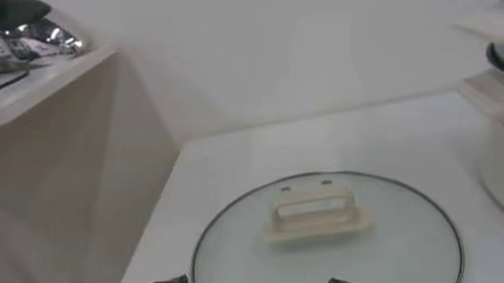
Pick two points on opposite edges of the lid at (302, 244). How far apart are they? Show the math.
Actual span: about 28.1 cm
Endpoints: (200, 240), (462, 252)
Span in the image = sqrt((462 - 200)^2 + (252 - 240)^2) = 262 px
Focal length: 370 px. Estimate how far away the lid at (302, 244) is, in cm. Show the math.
Depth = focal length * actual span / span in the image = 370 * 28.1 / 262 = 39.7 cm
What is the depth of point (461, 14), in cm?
57.7
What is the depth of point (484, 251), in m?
0.343
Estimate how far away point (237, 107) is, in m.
0.691
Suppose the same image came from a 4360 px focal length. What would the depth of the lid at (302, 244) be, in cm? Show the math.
Depth = focal length * actual span / span in the image = 4360 * 28.1 / 262 = 467.6 cm
